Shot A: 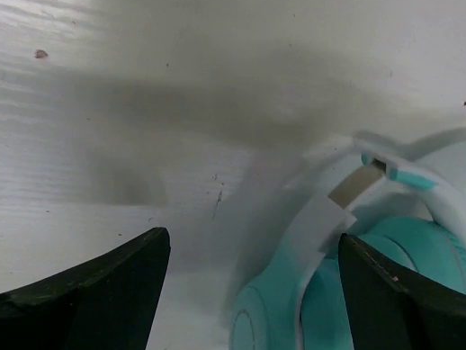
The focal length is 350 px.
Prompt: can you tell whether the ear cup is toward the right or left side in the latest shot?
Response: right

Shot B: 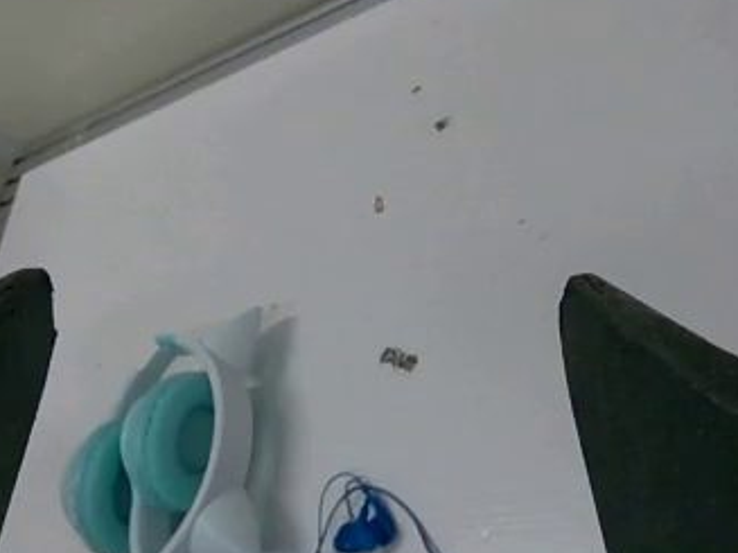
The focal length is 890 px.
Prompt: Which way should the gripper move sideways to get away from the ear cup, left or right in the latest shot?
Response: right

